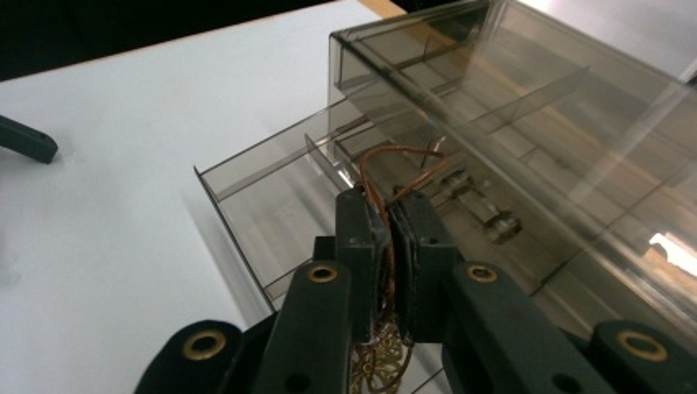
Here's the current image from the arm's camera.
Query: I'd like the distance from the camera to point x=235, y=137.
Result: Roughly 287mm from the viewpoint.
Query: Please determine how far apart point x=235, y=137 and point x=262, y=30 are.
Result: It comes to 169mm.
Query: I'd like to know how much farther point x=262, y=30 is than point x=281, y=196 from where the camera is.
Result: Around 137mm, I think.
Query: I need to know: is point x=523, y=366 over 110mm from the camera?
Result: No.
Query: Guess how far point x=410, y=215 is from the lens.
Result: The camera is 90mm from point x=410, y=215.
